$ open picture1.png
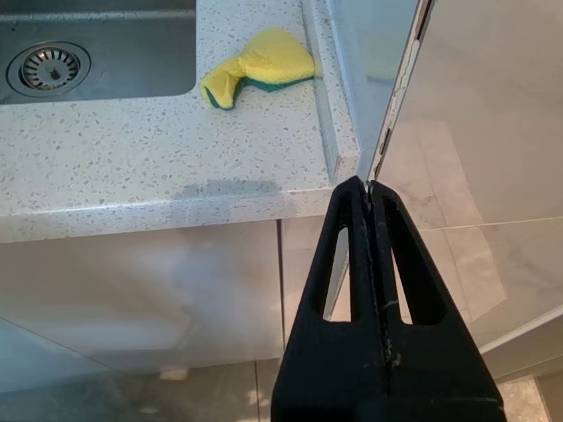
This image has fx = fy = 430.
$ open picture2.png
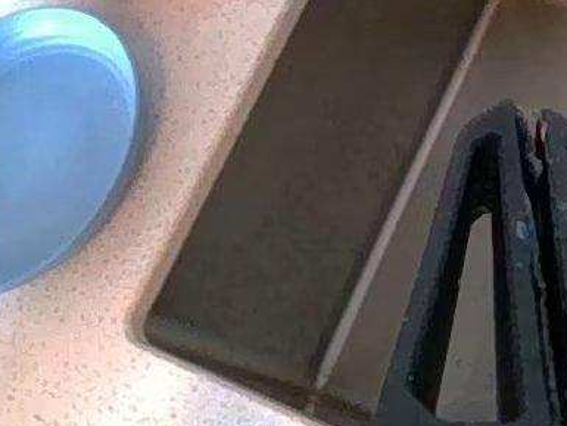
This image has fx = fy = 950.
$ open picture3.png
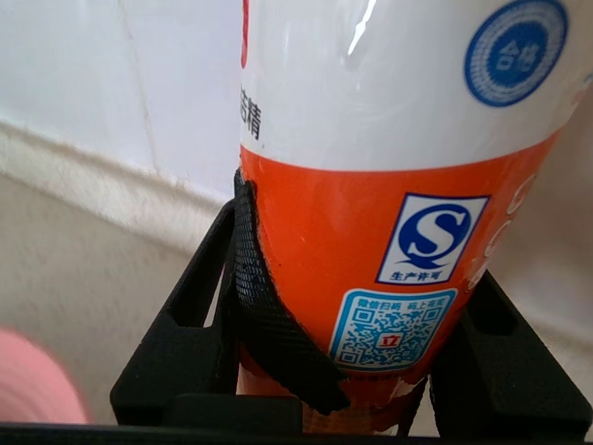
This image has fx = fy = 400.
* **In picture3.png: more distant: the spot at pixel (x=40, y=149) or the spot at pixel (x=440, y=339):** The spot at pixel (x=40, y=149)
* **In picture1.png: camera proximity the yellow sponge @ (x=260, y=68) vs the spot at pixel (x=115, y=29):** The yellow sponge @ (x=260, y=68)
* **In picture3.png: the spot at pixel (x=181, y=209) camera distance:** 27.3 cm
